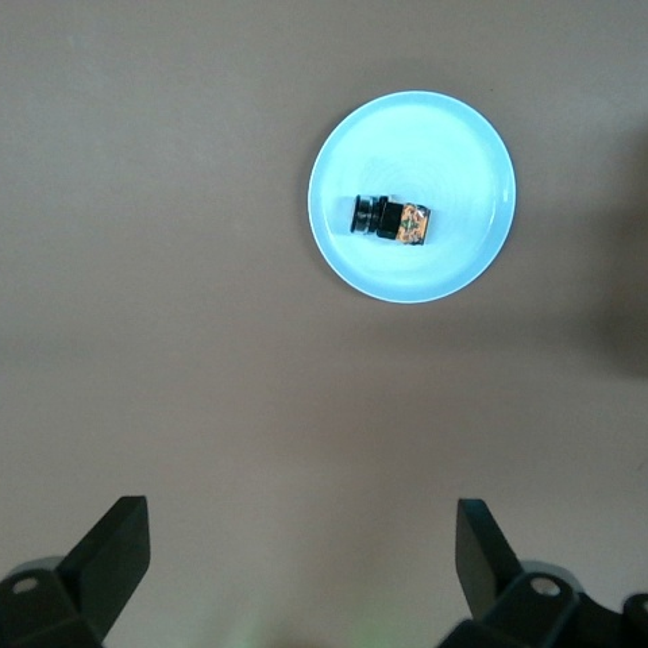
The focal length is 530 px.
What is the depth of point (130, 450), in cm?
56.5
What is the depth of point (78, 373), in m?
0.539
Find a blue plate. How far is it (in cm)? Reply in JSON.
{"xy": [409, 147], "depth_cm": 47.0}
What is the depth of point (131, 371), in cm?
53.8
